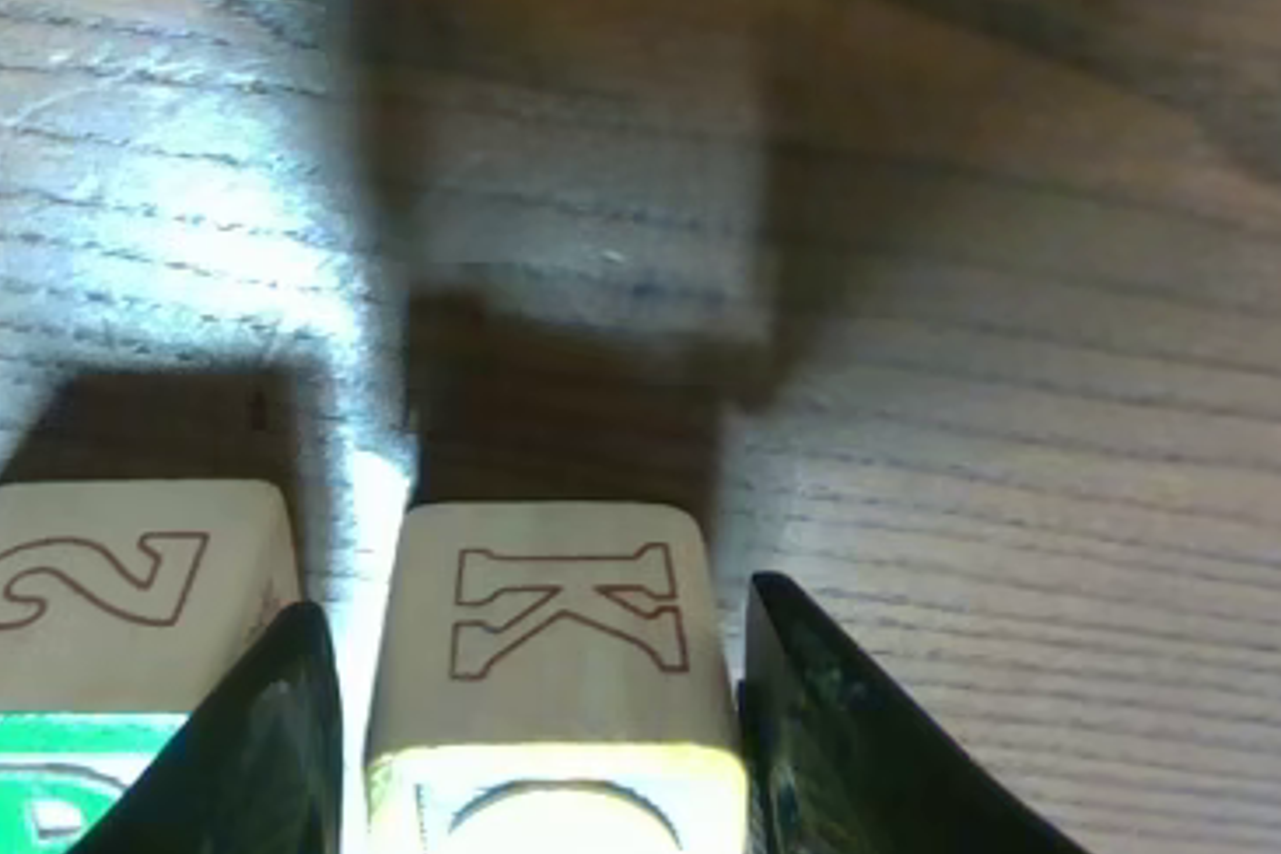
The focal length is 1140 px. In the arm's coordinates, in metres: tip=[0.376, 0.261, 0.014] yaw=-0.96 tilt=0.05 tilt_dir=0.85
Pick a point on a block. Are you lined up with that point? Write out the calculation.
Block: pixel (558, 778)
Spot straight below the gripper: (507, 687)
Gap right in the picture ~ 0.004 m
Gap up in the picture ~ -0.001 m
Picture right, in the arm's axes = (cos(yaw), sin(yaw)) = (cos(-0.96), sin(-0.96)) = (0.574, -0.819)
Picture up, in the arm's axes = (-sin(yaw), cos(yaw)) = (0.819, 0.574)
Move = gap right * picture right + gap up * picture up = 0.004 * (0.574, -0.819) + (-0.001) * (0.819, 0.574) = (0.001, -0.004) m
Target = tip + move = (0.376, 0.261) + (0.001, -0.004) = (0.377, 0.257) m
Distance to move = sqrt(0.001**2 + (-0.004)**2) = 0.004 m
Lined up (within 0.02 m)? 0.004 < 0.02, so yes
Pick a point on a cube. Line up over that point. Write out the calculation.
Cube: pixel (113, 586)
Spot straight below the gripper: (507, 687)
Gap right in the picture ~ -0.034 m
Gap up in the picture ~ 0.005 m
Picture right, in the arm's axes = (cos(yaw), sin(yaw)) = (cos(-0.96), sin(-0.96)) = (0.574, -0.819)
Picture up, in the arm's axes = (-sin(yaw), cos(yaw)) = (0.819, 0.574)
Move = gap right * picture right + gap up * picture up = -0.034 * (0.574, -0.819) + 0.005 * (0.819, 0.574) = (-0.015, 0.031) m
Target = tip + move = (0.376, 0.261) + (-0.015, 0.031) = (0.361, 0.292) m
Distance to move = sqrt((-0.015)**2 + 0.031**2) = 0.034 m
Lined up before the move (within 0.02 m)? 0.034 >= 0.02, so no
